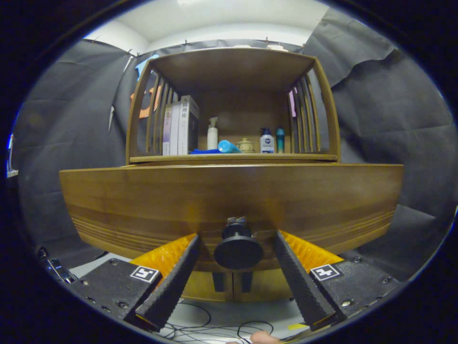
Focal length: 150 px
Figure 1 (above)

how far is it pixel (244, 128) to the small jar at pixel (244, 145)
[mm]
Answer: 124 millimeters
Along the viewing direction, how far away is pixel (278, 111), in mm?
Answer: 643 millimeters
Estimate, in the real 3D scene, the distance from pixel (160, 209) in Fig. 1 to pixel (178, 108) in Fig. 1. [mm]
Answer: 497 millimeters
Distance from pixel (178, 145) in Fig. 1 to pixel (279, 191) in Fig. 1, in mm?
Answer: 466 millimeters
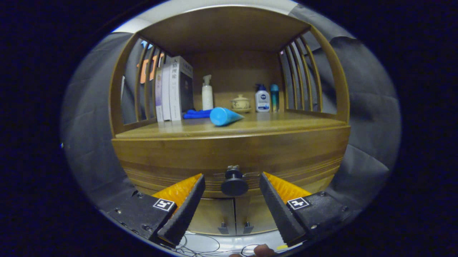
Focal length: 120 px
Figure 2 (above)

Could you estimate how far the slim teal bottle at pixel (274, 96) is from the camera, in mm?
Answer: 548 millimeters
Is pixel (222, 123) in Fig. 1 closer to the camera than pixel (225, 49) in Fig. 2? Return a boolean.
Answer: false
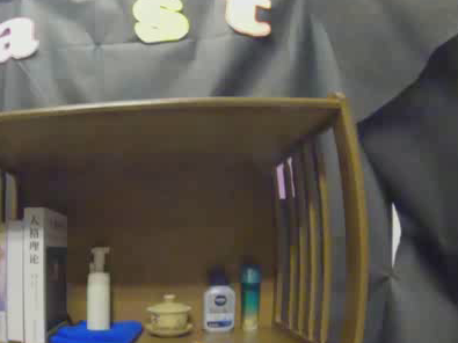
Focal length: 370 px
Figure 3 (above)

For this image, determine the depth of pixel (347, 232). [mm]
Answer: 462 millimeters
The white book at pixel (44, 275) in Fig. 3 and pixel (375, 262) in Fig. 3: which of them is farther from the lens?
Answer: pixel (375, 262) in Fig. 3
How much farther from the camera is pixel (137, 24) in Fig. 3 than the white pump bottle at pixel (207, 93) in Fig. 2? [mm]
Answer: 667 millimeters
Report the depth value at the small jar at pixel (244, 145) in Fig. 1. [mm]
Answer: 592 millimeters
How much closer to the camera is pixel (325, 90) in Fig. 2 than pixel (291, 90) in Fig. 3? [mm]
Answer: 626 millimeters
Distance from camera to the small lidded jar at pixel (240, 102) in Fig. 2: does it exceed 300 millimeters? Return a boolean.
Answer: true
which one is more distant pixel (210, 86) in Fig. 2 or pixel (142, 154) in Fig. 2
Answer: pixel (210, 86) in Fig. 2
